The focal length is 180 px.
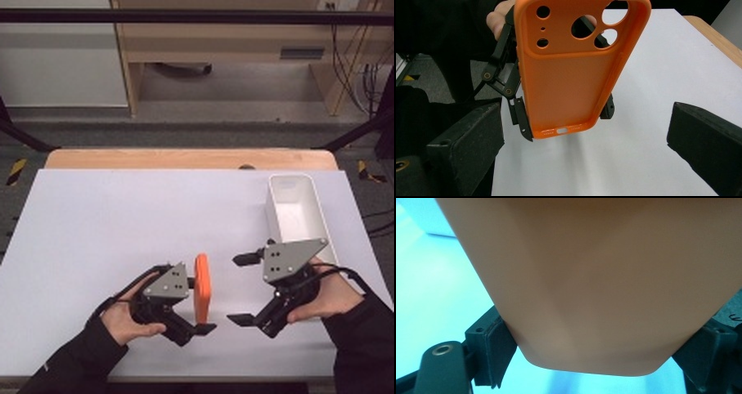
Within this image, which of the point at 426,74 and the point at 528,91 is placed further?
the point at 426,74

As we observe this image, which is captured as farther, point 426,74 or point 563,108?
point 426,74

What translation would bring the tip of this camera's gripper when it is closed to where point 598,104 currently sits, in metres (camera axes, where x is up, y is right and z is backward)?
(-0.001, 0.020, -0.064)

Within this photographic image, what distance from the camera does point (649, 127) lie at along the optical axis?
0.909 ft

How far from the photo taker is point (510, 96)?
156mm

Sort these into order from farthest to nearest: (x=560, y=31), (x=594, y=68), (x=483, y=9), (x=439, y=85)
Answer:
(x=439, y=85) > (x=483, y=9) > (x=594, y=68) > (x=560, y=31)

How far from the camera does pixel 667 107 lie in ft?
1.003

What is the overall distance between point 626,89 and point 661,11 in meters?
0.387

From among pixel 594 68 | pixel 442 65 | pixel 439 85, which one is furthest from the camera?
pixel 439 85

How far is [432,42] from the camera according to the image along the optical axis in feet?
0.861

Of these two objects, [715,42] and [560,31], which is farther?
[715,42]

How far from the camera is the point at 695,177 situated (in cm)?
23.2

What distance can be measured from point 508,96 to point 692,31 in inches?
21.32

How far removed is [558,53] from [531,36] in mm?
22

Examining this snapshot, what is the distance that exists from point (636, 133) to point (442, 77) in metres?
1.326

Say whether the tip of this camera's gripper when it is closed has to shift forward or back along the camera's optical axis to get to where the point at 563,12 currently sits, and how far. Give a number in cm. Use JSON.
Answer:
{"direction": "back", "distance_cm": 1.8}

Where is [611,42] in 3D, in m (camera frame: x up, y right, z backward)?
(0.131, 0.102, -0.417)

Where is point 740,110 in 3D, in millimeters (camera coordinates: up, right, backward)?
(-23, 302, -311)

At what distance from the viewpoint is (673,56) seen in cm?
40.3

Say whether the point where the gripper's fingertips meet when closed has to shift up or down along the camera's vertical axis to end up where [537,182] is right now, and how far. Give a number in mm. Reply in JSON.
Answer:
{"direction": "down", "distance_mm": 97}

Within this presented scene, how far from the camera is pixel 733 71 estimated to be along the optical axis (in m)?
0.380

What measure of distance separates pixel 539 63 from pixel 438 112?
31.3 centimetres

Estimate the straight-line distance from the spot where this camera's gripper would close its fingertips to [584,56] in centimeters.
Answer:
3.7

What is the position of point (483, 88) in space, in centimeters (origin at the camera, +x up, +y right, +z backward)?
(6.1, -56.5, -117.5)

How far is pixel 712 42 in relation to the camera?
476 mm

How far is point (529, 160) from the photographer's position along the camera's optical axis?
233 mm

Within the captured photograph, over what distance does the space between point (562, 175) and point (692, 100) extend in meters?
0.270
